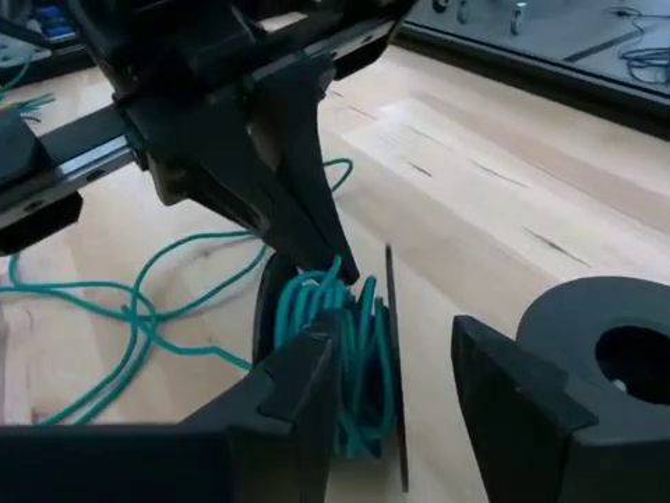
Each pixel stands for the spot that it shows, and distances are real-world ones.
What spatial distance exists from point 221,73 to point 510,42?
278.0 centimetres

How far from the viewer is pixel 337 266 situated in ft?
0.527

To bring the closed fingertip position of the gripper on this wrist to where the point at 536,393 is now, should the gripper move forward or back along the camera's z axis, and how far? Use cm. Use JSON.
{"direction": "back", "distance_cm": 4.2}

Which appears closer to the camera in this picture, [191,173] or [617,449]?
[617,449]

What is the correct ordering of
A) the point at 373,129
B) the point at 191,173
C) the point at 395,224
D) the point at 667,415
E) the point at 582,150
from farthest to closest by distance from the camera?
the point at 373,129 > the point at 582,150 > the point at 395,224 > the point at 191,173 > the point at 667,415

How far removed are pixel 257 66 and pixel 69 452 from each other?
0.148 m

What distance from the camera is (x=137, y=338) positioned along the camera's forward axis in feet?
0.634

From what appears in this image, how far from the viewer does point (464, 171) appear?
25.7cm

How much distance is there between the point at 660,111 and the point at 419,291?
190 mm

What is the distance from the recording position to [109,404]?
16.9cm

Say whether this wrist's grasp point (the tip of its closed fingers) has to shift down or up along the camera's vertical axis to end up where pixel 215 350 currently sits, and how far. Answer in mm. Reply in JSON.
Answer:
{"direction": "down", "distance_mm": 20}

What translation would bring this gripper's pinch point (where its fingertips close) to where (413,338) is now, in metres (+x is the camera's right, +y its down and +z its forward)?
(0.015, 0.015, 0.065)

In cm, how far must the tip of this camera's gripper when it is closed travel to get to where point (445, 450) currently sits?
5.6

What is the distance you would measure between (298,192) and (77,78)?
43.1cm

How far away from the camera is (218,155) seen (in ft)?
0.495

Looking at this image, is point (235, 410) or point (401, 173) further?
point (401, 173)

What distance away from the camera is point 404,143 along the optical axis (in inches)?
11.41

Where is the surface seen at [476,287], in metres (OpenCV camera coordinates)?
(0.060, 0.015, 0.189)

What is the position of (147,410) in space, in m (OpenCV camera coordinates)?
(-0.068, 0.057, 0.165)

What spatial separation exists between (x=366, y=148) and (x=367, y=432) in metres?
0.200

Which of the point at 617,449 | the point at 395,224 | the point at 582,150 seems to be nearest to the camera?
the point at 617,449

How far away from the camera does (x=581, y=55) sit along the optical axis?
7.444 ft

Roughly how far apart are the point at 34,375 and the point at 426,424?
0.155 m

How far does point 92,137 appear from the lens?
0.498 ft

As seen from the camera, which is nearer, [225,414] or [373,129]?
[225,414]

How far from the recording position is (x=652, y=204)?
0.214 meters

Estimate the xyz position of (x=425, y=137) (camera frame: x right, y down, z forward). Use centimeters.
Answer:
(5.9, -7.4, 29.3)
